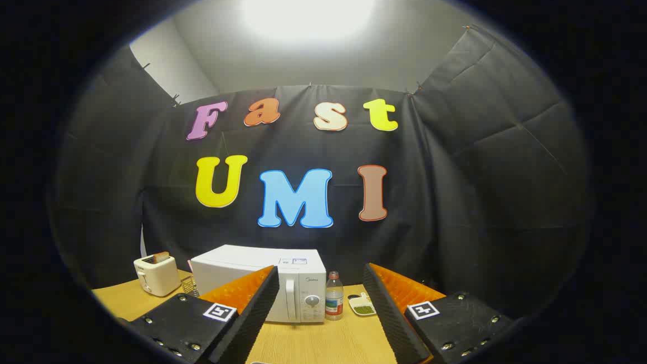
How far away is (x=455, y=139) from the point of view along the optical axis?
2.095 feet

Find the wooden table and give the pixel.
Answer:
[323, 349]

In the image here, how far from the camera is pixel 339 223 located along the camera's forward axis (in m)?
0.80

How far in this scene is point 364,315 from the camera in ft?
1.42

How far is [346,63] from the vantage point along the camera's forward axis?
1.73 m

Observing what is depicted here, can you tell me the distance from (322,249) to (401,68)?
92.00 inches

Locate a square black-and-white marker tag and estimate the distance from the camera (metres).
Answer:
[220,311], 0.055 metres

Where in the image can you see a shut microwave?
(309,290)

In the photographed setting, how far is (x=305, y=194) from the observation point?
826mm

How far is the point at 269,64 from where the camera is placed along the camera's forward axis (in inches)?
71.95

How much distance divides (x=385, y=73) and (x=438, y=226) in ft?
6.80

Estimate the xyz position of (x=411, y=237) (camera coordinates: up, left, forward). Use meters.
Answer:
(-0.295, -0.419, 0.759)

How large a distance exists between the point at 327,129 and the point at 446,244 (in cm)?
85.7

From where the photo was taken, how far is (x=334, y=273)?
0.46m

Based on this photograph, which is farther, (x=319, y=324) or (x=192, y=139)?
(x=192, y=139)

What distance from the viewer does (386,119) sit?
953 mm

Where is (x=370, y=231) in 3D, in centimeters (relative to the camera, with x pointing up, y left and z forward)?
(-26.1, -21.8, 79.4)

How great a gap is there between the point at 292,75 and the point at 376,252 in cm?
238.9

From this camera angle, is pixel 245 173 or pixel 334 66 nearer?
pixel 245 173

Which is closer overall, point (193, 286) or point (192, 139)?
point (193, 286)
